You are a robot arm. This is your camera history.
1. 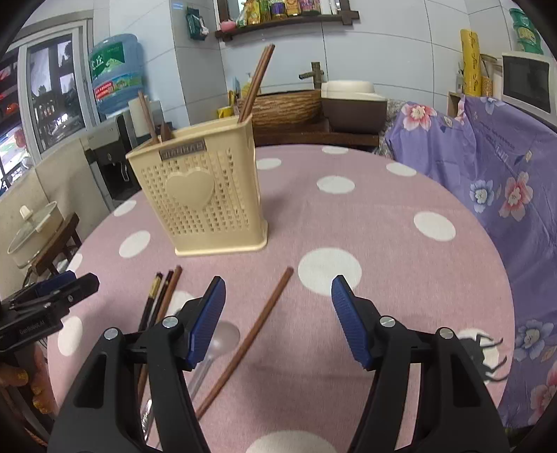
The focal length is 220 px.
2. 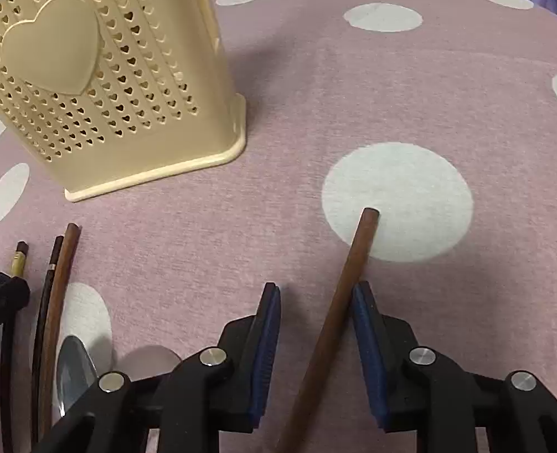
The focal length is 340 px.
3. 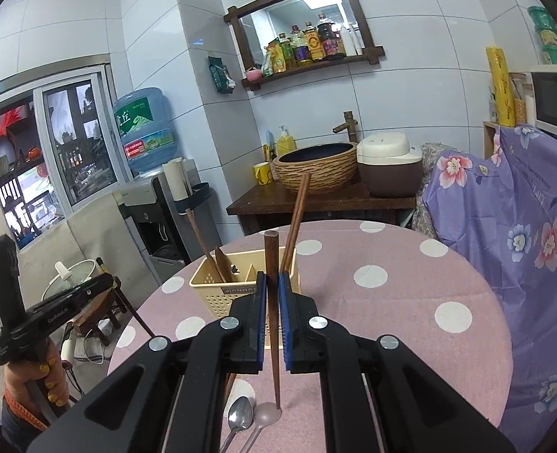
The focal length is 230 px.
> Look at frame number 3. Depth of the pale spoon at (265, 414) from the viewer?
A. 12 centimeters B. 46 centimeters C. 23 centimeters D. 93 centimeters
C
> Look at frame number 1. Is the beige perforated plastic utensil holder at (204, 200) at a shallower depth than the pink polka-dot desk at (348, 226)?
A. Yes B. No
A
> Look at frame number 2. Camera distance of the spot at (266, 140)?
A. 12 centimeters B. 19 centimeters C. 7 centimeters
B
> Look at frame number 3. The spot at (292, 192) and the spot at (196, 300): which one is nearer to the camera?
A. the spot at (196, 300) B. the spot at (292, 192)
A
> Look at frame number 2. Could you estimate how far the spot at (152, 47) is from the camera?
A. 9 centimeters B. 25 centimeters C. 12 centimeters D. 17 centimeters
C
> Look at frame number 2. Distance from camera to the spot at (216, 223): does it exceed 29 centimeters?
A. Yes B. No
B
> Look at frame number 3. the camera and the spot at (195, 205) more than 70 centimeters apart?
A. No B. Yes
B
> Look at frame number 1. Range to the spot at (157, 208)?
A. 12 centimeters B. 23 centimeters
B
